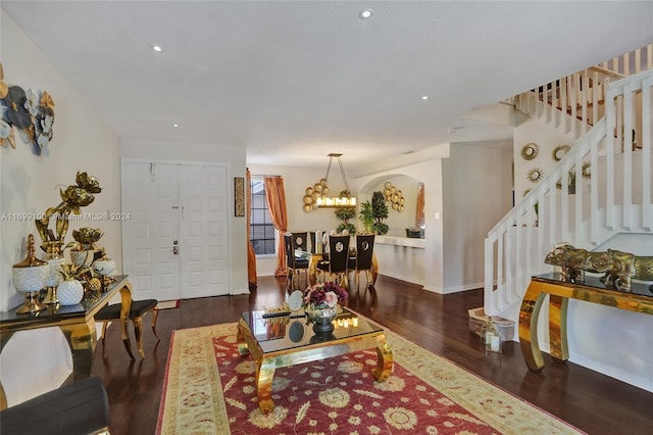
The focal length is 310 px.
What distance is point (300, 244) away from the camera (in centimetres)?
675

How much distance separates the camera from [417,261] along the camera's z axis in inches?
250

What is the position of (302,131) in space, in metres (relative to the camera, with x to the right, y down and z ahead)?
(-0.36, -1.28, 4.59)

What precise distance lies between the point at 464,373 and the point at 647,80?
2.77 metres

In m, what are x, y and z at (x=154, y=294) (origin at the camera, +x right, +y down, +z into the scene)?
(-2.84, 1.27, 5.11)

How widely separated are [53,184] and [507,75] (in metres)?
4.11

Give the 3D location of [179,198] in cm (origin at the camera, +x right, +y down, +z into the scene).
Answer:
(-250, -32, 525)

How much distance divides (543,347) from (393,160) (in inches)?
179

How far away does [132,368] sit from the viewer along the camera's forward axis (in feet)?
9.32

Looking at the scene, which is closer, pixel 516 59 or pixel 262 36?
pixel 262 36

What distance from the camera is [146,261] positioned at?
5.06m

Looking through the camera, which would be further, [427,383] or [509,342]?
[509,342]

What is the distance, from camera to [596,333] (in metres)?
2.74

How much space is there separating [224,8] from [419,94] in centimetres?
215

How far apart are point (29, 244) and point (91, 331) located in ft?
2.34

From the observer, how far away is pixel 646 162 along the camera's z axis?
7.84 ft

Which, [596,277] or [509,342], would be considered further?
[509,342]

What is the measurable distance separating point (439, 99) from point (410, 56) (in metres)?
1.11

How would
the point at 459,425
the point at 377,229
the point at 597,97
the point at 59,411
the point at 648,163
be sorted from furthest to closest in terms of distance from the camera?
the point at 377,229 > the point at 597,97 > the point at 648,163 > the point at 459,425 > the point at 59,411

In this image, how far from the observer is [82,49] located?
93.1 inches

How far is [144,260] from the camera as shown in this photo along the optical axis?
5047mm

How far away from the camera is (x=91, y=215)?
11.7ft

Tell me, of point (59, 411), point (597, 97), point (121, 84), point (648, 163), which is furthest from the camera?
point (597, 97)
